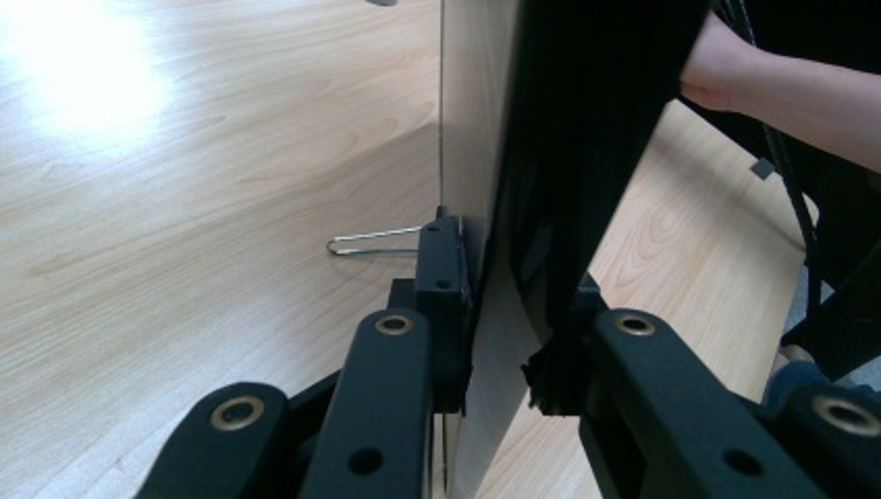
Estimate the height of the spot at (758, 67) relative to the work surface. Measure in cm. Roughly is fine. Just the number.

12

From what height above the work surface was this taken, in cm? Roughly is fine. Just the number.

24

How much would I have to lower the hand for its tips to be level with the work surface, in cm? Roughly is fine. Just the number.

15

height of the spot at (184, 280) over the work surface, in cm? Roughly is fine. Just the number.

0

